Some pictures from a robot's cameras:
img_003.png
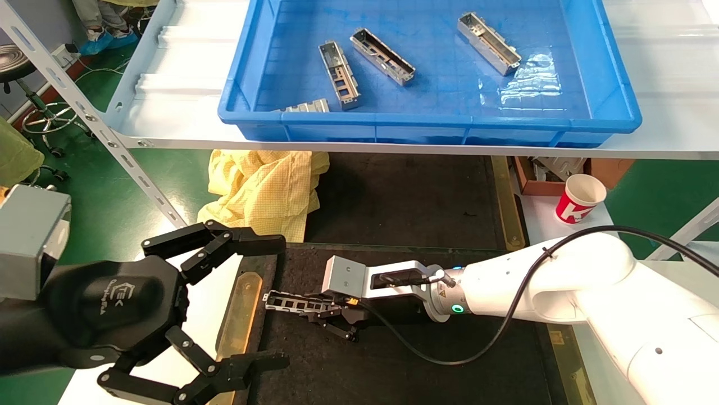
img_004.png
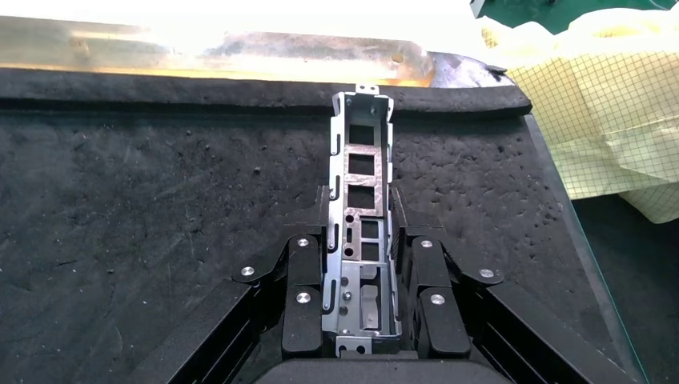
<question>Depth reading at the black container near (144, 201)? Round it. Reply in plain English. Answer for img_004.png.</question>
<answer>That's 17 centimetres.</answer>
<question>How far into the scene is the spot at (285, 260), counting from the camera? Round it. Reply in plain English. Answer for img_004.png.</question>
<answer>Estimated at 11 centimetres.</answer>
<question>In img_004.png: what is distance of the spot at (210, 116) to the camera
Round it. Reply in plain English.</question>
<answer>Maybe 20 centimetres.</answer>
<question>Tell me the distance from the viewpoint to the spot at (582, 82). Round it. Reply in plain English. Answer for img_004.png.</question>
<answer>The depth is 29 centimetres.</answer>
